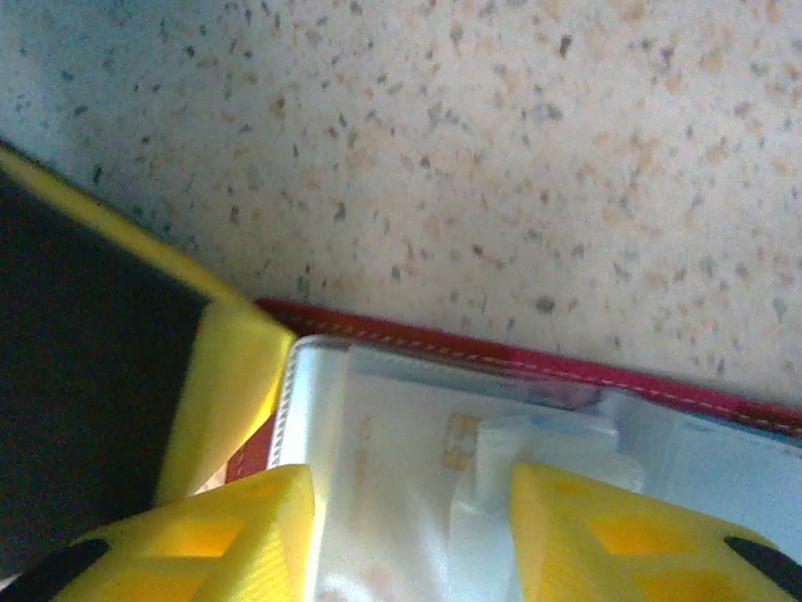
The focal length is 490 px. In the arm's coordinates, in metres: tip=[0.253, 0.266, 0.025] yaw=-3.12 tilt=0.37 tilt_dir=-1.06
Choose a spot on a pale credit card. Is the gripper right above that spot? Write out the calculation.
Pale credit card: at (401, 453)
Spot straight below the gripper: (418, 465)
Error right in the picture ≈ -0.003 m
Error up in the picture ≈ 0.002 m
Picture right, in the arm's axes = (cos(yaw), sin(yaw)) = (cos(-3.12), sin(-3.12)) = (-1.000, -0.022)
Picture up, in the arm's axes = (-sin(yaw), cos(yaw)) = (0.022, -1.000)
Move = error right × picture right + error up × picture up = -0.003 × (-1.000, -0.022) + 0.002 × (0.022, -1.000) = (0.003, -0.002) m
Target = tip + move = (0.253, 0.266) + (0.003, -0.002) = (0.256, 0.264) m
Length of the move = √(0.003² + (-0.002)²) = 0.004 m
Lined up (within 0.02 m)? 0.004 < 0.02, so yes
